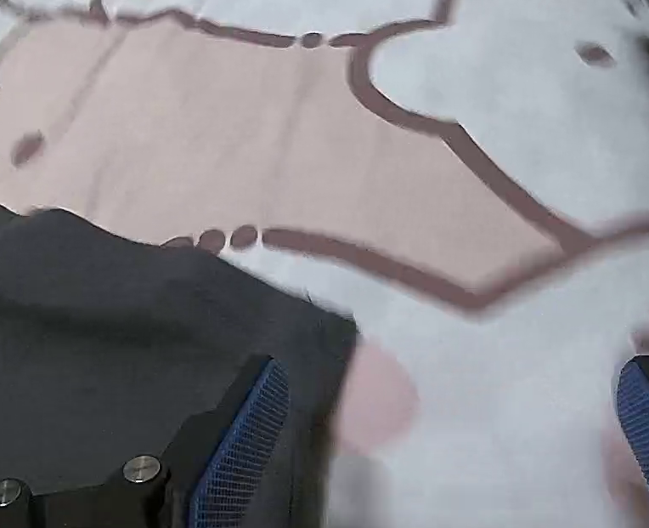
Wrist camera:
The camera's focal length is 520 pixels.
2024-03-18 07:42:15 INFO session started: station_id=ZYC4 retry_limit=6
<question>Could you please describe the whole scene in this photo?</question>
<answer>A piece of dark grey cloth lies on a white fabric printed with pink shapes and brownish outlines and dots. Parts of a gripper with blue ridged pads can be seen at the lower left and the right edge.</answer>
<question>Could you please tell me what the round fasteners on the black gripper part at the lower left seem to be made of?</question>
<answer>Silvery metal</answer>
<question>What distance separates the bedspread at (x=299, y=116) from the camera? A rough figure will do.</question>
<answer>~23 centimetres.</answer>
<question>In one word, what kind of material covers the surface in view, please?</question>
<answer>Fabric</answer>
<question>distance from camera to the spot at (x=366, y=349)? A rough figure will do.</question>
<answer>~17 centimetres.</answer>
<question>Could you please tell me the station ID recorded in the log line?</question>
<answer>It is ZYC4.</answer>
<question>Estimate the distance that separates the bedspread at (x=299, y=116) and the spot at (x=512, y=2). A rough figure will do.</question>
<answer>~15 centimetres.</answer>
